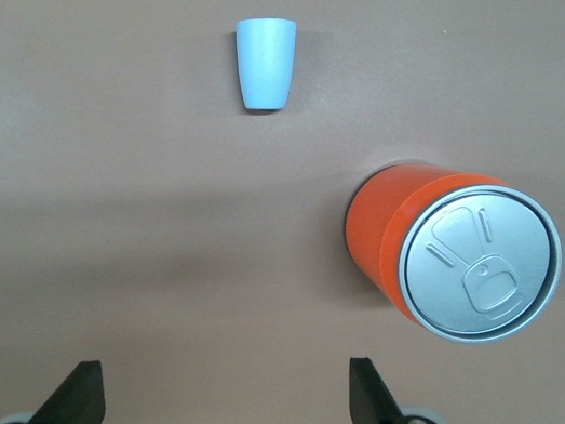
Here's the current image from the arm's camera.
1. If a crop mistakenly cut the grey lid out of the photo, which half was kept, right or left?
left
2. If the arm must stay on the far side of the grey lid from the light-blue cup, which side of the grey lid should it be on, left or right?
right
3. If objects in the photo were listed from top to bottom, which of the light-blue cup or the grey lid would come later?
the grey lid
